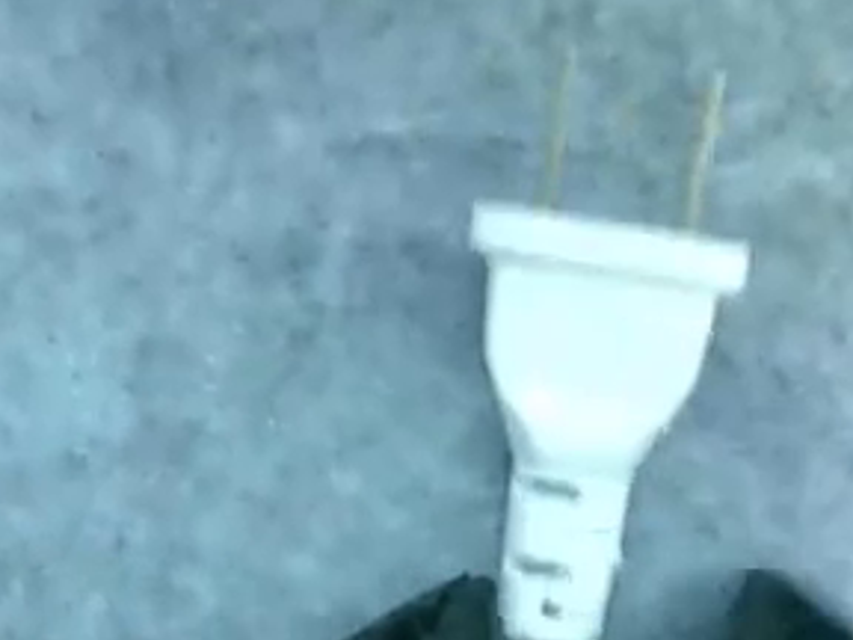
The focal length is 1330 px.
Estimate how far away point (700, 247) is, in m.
0.112
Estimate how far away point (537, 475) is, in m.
0.119
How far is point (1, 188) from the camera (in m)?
0.130
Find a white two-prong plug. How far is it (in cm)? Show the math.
Position in the image: (599, 321)
Edge pixels: (491, 366), (706, 349)
Apparent span = √((706 - 491)² + (366 - 349)²) = 216 px
Actual span ≈ 1.9 cm
Depth = focal length · actual span / apparent span = 1330 · 1.9 / 216 = 11.7 cm
